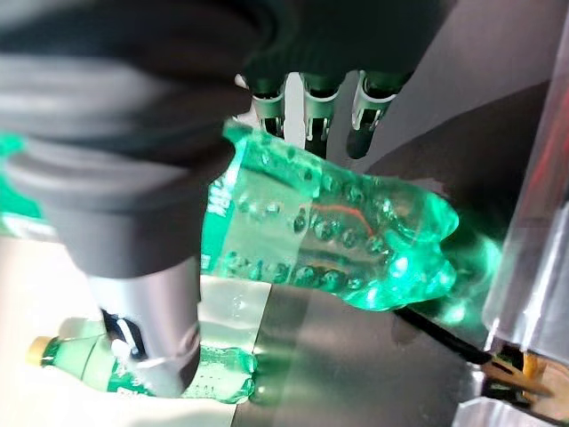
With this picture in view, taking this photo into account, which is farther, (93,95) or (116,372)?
(116,372)

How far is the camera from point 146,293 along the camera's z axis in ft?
0.217

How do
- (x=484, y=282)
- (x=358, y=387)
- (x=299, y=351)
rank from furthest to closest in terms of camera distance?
(x=299, y=351) → (x=358, y=387) → (x=484, y=282)

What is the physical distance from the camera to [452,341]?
0.121m

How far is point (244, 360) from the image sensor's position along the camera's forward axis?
1.278 feet

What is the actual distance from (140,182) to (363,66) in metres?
0.071

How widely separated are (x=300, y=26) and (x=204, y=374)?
0.403 m

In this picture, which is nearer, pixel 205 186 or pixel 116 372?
pixel 205 186

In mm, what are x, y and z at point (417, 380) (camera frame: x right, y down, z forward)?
(68, 71, 132)

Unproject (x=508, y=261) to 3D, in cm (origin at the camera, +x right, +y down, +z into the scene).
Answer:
(9.1, 1.3, 10.9)

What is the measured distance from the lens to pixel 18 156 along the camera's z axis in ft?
0.164

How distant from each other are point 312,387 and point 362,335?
0.246ft

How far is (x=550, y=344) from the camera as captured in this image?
0.090m

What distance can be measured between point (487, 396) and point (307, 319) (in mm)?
167

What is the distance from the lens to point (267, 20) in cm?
5.5

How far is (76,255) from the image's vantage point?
6.0 centimetres

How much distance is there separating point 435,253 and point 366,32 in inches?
3.21

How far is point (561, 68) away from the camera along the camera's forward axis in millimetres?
108

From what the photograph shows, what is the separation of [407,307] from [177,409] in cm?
42.7

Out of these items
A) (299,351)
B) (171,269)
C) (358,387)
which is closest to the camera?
(171,269)

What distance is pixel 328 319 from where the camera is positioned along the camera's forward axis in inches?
8.69

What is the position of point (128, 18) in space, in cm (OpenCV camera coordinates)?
(-1.9, -2.8, 3.8)

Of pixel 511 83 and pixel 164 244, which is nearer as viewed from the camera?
pixel 164 244
